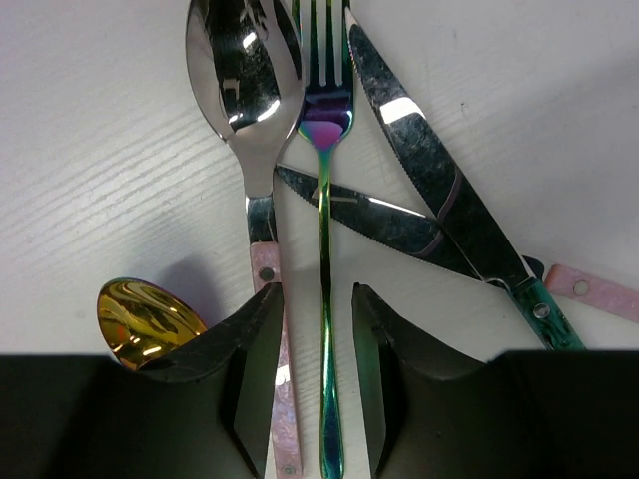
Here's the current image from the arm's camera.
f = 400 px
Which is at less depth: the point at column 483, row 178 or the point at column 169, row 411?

point at column 169, row 411

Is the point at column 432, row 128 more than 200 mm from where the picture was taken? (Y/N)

N

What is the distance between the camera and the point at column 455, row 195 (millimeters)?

146

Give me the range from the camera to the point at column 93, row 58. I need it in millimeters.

152

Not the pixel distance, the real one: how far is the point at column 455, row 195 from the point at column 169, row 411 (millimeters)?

127

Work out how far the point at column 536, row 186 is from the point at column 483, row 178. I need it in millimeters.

21

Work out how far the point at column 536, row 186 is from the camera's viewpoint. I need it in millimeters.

154

